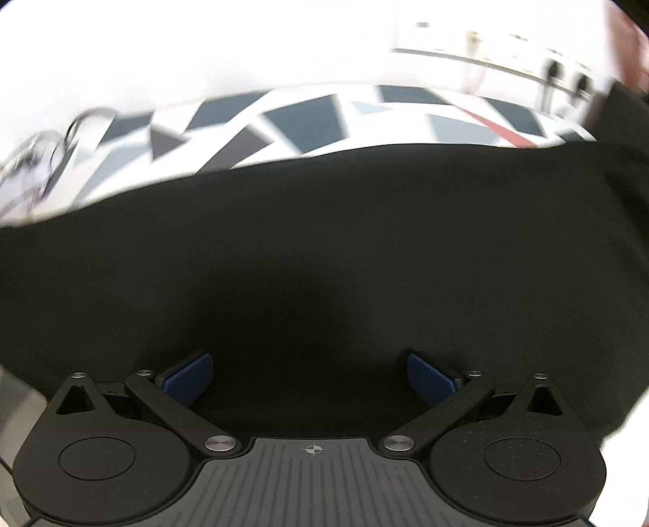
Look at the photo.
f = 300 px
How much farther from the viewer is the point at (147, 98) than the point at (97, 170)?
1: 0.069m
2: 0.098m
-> 2
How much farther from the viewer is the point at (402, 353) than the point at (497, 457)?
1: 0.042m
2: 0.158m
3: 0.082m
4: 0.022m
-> 3
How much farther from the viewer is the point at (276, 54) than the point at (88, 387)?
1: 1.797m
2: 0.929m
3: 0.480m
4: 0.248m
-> 4
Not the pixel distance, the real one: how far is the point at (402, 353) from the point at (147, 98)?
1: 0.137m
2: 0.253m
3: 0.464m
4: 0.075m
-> 3
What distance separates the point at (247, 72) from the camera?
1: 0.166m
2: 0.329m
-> 2
